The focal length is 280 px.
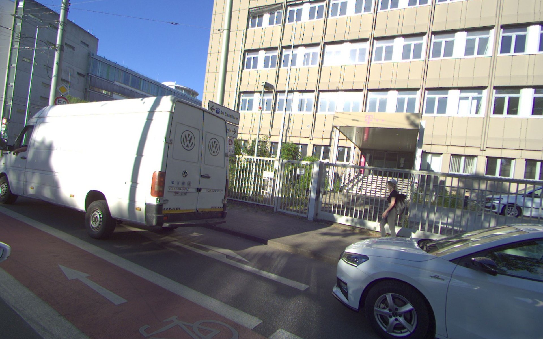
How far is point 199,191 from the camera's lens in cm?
515

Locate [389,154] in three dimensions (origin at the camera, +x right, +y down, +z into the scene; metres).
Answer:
(12.26, -2.29, 29.31)

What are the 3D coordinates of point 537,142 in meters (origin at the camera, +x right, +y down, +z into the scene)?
(19.27, -2.45, 20.30)

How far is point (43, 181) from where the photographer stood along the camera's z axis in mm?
6017

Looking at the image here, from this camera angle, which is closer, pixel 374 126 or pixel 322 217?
pixel 322 217

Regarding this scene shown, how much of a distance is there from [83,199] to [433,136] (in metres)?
25.0

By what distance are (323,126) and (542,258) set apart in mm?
24863

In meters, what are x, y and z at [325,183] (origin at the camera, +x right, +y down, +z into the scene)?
(1.84, 0.22, 9.77)

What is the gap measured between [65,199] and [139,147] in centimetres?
233

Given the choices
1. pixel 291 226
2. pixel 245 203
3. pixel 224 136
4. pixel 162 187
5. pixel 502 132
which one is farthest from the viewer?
pixel 502 132

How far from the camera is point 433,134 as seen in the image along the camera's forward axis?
23.3m

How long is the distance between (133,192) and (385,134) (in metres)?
16.2

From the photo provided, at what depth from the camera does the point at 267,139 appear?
26.0 meters

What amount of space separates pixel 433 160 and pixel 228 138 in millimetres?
22973

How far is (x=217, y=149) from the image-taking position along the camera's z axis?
18.5 ft

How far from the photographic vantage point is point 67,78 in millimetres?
55145

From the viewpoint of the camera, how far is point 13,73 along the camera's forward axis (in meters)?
47.1

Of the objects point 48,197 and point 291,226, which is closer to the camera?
point 48,197

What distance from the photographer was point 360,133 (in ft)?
60.0

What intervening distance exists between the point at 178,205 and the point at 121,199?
0.97 m

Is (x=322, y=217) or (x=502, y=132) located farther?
(x=502, y=132)

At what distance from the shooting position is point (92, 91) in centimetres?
5991

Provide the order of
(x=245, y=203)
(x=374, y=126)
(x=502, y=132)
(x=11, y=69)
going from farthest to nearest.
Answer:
(x=11, y=69) → (x=502, y=132) → (x=374, y=126) → (x=245, y=203)
